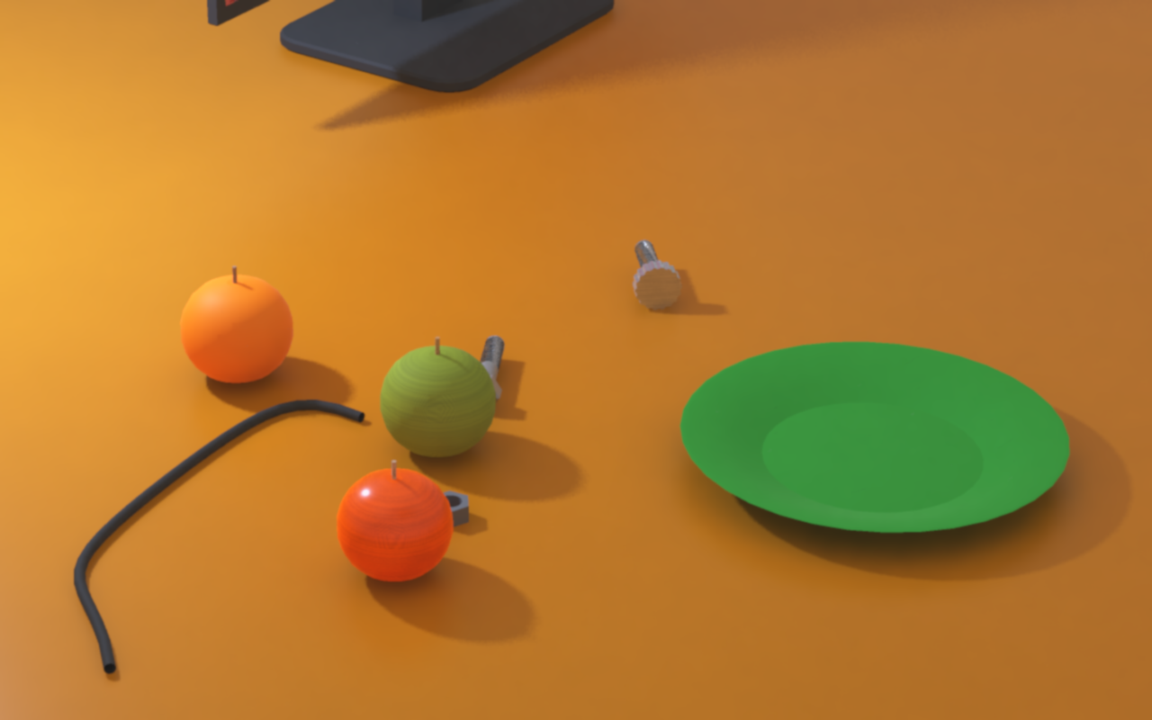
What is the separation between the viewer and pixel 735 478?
1.677 m

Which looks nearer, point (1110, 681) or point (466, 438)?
point (1110, 681)

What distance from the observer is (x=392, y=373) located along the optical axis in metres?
1.703

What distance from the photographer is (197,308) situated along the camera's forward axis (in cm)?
176.8

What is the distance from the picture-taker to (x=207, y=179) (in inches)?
80.35

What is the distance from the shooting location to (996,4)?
7.669 feet

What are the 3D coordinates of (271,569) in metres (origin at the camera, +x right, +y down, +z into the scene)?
(-0.159, 0.109, 1.616)

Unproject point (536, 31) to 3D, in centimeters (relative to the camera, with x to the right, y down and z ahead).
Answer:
(-2.8, -23.8, 224.9)

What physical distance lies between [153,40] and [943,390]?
74.5 cm

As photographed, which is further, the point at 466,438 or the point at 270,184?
the point at 270,184

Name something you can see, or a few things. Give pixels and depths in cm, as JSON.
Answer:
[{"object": "bolt", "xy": [654, 279], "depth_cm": 187.3}]

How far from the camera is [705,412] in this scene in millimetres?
1737

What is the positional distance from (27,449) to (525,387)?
0.286 m

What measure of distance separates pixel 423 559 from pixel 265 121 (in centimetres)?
61.9

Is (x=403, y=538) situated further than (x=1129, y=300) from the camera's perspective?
No

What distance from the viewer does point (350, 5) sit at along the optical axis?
2290 millimetres

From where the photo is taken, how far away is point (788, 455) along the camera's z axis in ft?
5.643

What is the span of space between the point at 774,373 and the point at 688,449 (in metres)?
0.111
